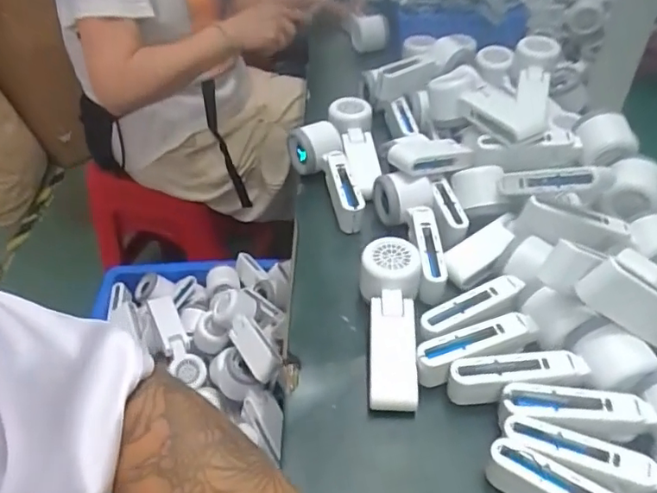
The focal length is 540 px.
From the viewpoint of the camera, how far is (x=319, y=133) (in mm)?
692

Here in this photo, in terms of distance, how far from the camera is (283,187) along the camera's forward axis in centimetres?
113.1

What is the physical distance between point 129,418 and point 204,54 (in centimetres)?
70.4

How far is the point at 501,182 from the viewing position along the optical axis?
1.850ft

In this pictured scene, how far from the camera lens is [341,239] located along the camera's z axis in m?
0.625

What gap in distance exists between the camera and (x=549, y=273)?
0.439m

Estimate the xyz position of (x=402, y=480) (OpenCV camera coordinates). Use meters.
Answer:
(0.056, 0.178, 0.408)

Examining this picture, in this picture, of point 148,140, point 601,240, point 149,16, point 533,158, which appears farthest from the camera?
point 148,140

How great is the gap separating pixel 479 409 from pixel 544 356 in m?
0.070

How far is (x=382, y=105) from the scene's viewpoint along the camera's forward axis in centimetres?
76.7

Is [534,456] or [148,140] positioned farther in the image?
[148,140]

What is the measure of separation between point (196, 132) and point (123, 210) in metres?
0.318

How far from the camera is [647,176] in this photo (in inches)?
22.32

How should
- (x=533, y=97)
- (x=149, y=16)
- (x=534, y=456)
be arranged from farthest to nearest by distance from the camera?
(x=149, y=16)
(x=533, y=97)
(x=534, y=456)

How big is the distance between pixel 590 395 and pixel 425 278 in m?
0.172

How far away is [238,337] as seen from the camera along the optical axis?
790 mm

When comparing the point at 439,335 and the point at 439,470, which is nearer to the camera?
the point at 439,470

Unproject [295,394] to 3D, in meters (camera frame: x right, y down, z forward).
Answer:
(-0.028, 0.126, 0.461)

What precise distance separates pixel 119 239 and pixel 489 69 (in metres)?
0.960

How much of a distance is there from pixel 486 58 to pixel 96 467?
74.4 cm

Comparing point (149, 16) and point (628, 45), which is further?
point (149, 16)

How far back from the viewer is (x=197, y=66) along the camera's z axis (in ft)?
2.973

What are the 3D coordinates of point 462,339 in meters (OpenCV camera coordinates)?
(0.114, 0.079, 0.458)
